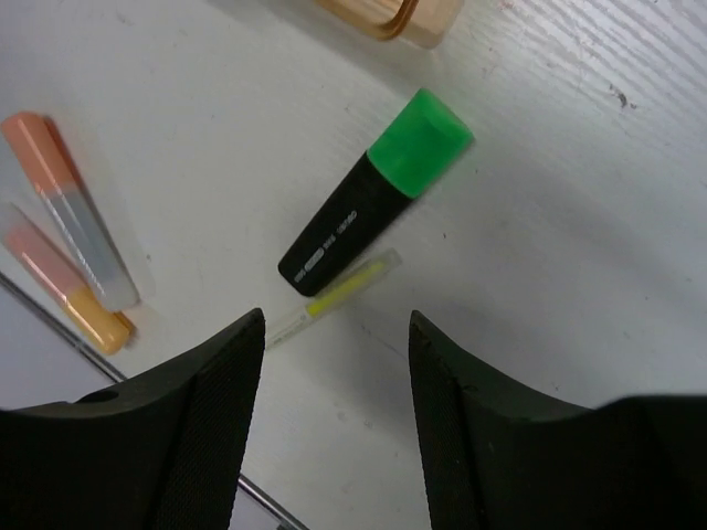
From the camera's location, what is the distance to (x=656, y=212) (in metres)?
0.15

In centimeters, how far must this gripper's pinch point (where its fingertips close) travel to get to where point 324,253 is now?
5.0

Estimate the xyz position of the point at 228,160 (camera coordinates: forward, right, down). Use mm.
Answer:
(208, -61, -53)

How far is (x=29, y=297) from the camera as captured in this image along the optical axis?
0.30 meters

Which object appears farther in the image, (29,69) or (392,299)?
(29,69)

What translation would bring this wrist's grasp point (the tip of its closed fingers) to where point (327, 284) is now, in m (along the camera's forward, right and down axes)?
(0.057, -0.006, -0.011)

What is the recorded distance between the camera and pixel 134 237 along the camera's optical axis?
0.812ft

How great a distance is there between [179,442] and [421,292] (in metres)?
0.14

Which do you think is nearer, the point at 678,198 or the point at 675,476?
the point at 675,476

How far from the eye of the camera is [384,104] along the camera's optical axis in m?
0.17

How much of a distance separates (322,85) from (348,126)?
20mm

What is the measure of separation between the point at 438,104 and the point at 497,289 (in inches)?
3.15

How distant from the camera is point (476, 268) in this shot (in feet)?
0.60

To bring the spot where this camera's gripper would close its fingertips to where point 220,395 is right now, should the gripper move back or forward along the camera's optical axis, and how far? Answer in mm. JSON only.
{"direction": "back", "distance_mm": 49}

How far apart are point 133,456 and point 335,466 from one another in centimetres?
21.6

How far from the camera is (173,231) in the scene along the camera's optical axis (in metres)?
0.23

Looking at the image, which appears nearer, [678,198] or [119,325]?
[678,198]

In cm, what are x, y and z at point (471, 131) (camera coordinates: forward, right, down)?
(16.6, 4.5, -5.4)

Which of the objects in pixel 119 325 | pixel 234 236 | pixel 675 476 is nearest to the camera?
pixel 675 476

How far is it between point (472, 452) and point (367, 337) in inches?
5.76

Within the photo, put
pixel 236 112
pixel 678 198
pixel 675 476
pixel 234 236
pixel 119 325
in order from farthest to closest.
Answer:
pixel 119 325 > pixel 234 236 > pixel 236 112 > pixel 678 198 > pixel 675 476

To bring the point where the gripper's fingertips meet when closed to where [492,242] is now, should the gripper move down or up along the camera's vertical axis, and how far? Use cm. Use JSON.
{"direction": "up", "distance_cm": 2.9}

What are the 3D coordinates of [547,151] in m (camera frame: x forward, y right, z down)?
(0.159, 0.072, -0.044)

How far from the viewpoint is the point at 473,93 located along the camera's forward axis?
0.16 metres

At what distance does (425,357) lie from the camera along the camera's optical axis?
11.3 centimetres

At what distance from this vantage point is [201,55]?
193 mm

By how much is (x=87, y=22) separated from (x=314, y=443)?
0.824 ft
